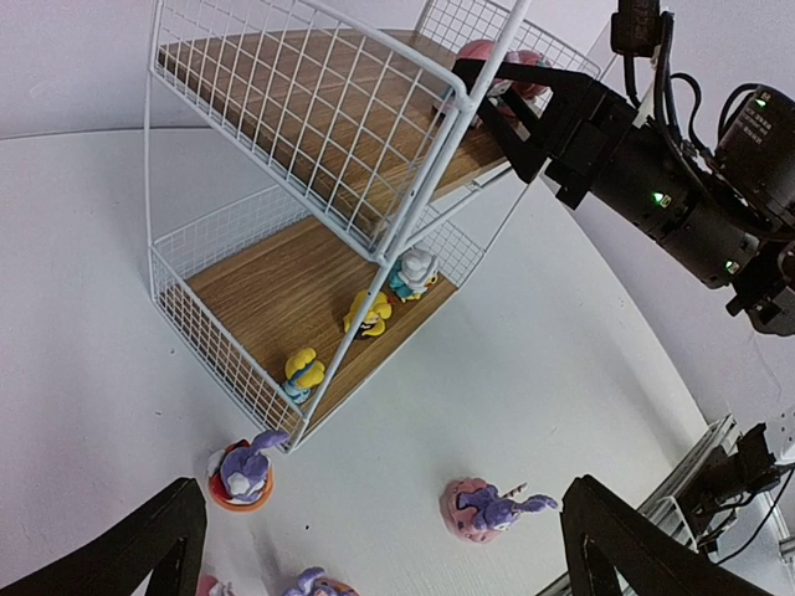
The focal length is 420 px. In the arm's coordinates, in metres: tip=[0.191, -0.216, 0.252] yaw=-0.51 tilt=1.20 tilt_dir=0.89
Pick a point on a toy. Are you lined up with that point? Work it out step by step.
Toy: pixel (304, 371)
Where the gripper would land if it went straight down: (255, 562)
Error right in the image ≈ 0.013 m
Error up in the image ≈ 0.146 m
Image right, in the arm's axes = (cos(yaw), sin(yaw)) = (cos(-0.51), sin(-0.51)) = (0.873, -0.488)
Image up, in the arm's axes = (-sin(yaw), cos(yaw)) = (0.488, 0.873)
Move = error right · image right + error up · image up = 0.013 · (0.873, -0.488) + 0.146 · (0.488, 0.873) = (0.083, 0.121) m
Target = tip + move = (0.191, -0.216) + (0.083, 0.121) = (0.274, -0.095) m
Distance to move = √(0.083² + 0.121²) = 0.147 m
Lined up (within 0.02 m)? 0.147 ≥ 0.02, so no
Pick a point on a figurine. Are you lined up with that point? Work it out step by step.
Figurine: pixel (476, 512)
Where the gripper would land if it went straight down: (255, 562)
Error right in the image ≈ 0.178 m
Error up in the image ≈ 0.052 m
Image right, in the arm's axes = (cos(yaw), sin(yaw)) = (cos(-0.51), sin(-0.51)) = (0.873, -0.488)
Image up, in the arm's axes = (-sin(yaw), cos(yaw)) = (0.488, 0.873)
Move = error right · image right + error up · image up = 0.178 · (0.873, -0.488) + 0.052 · (0.488, 0.873) = (0.181, -0.041) m
Target = tip + move = (0.191, -0.216) + (0.181, -0.041) = (0.372, -0.257) m
Distance to move = √(0.181² + (-0.041)²) = 0.186 m
Lined up (within 0.02 m)? 0.186 ≥ 0.02, so no
